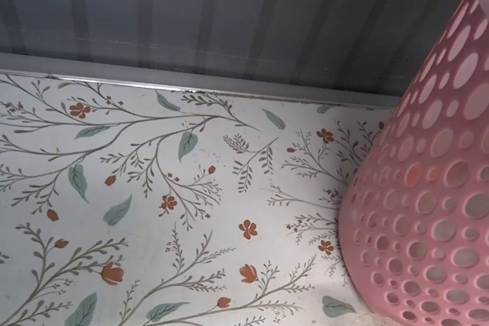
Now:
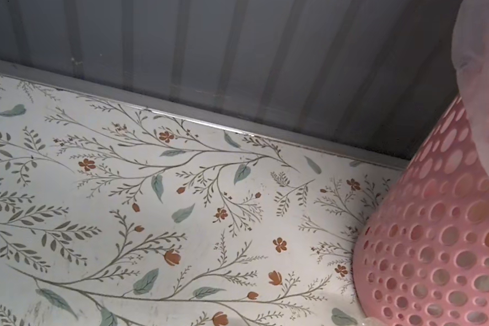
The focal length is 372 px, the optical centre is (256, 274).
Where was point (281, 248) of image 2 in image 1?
[250, 233]
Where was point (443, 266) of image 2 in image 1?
[466, 241]
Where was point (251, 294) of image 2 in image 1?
[222, 301]
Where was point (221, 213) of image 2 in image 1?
[169, 202]
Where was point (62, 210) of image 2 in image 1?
out of view
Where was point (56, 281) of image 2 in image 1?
out of view
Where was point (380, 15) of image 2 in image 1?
out of view
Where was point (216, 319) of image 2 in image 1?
out of view
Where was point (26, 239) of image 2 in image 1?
out of view
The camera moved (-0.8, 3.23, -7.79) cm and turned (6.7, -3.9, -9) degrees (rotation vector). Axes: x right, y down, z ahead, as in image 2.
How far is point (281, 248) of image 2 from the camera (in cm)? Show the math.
In image 1: (250, 233)
Lens distortion: small
Without the rotation = (250, 233) rotated by (-6.7, 3.9, 9) degrees = (278, 278)
Parallax in y = 278 - 248 = 30 px
Pixels from centre = 278 - 274 = 4 px
Depth = (focal length * move down - pixels from centre * move ahead) / parallax = (372 * 3.23 - 4 * (-7.79)) / 30 = (1201.56 - (-31.16)) / 30 = 1232.72 / 30 = 41.1 cm
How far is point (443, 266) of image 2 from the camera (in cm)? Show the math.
In image 1: (466, 241)
Lens distortion: small
Without the rotation = (466, 241) rotated by (-6.7, 3.9, 9) degrees = (500, 321)
Parallax in x = 500 - 443 = 57 px
Pixels from centre = 500 - 256 = 244 px
Depth = (focal length * move right - pixels from centre * move ahead) / parallax = (372 * (-0.8) - 244 * (-7.79)) / 57 = (-297.6 - (-1900.76)) / 57 = 1603.16 / 57 = 28.1 cm
